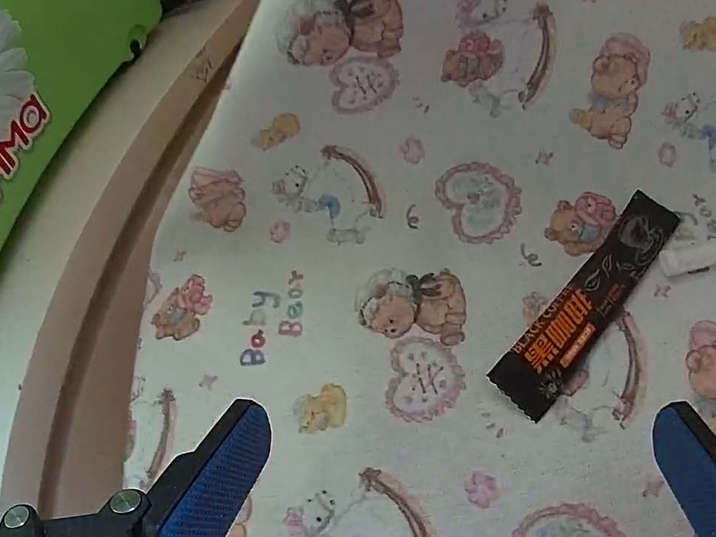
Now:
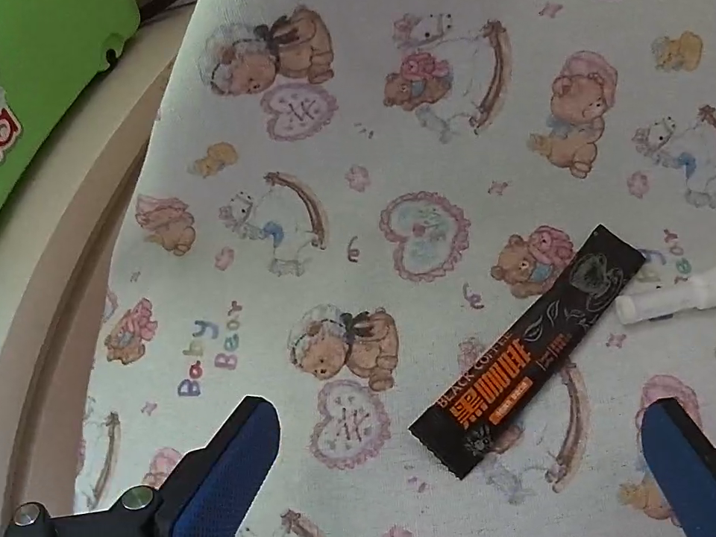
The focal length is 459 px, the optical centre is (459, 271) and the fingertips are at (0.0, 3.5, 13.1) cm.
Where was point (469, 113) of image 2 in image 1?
[518, 89]
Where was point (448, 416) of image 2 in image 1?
[523, 361]
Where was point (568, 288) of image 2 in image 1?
[618, 244]
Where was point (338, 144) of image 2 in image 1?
[395, 117]
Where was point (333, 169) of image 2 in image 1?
[388, 142]
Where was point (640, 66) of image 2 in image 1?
[669, 47]
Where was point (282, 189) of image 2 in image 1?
[337, 163]
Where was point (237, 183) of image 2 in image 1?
[294, 157]
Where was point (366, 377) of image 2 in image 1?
[437, 333]
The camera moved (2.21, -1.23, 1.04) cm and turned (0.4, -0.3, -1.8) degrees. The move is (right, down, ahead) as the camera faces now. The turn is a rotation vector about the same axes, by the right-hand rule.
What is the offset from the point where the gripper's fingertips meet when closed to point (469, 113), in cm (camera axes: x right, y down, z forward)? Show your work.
Match in image 1: (518, 89)
Lens distortion: small
Without the rotation = (518, 89) rotated by (-0.4, 0.3, 1.8) degrees = (526, 95)
Disparity in x = 526 − 469 = 57 px
Pixels from centre = 526 − 459 = 67 px
Depth = (focal length × move right − pixels from centre × move ahead) / disparity = (459 × 2.21 − 67 × 1.04) / 57 = (1014.39 − 69.68) / 57 = 944.71 / 57 = 16.6 cm
Right of the camera ≈ 0.4 cm
Down from the camera ≈ -5.9 cm
Offset = (right, down, depth) − fingertips = (0.4, -5.9, 16.6) − (0.0, 3.5, 13.1) = (0.4, -9.4, 3.5) cm
If I closed now, would that point be between the fingertips? no
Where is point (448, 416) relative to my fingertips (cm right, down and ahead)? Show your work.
Match in image 1: (523, 361)
Lens distortion: small
Without the rotation = (523, 361) rotated by (-0.4, 0.3, 1.8) degrees = (523, 366)
Disparity in x = 523 − 448 = 75 px
Pixels from centre = 523 − 459 = 64 px
Depth = (focal length × move right − pixels from centre × move ahead) / disparity = (459 × 2.21 − 64 × 1.04) / 75 = (1014.39 − 66.56) / 75 = 947.83 / 75 = 12.6 cm
Right of the camera = (x − centre x) × depth / focal length = (448 − 459) × 12.6 / 459 = -0.3 cm
Down from the camera = (y − centre y) × depth / focal length = (416 − 271) × 12.6 / 459 = 4.0 cm
Offset = (right, down, depth) − fingertips = (-0.3, 4.0, 12.6) − (0.0, 3.5, 13.1) = (-0.3, 0.5, -0.5) cm
If I closed now, would that point be between the fingertips? yes
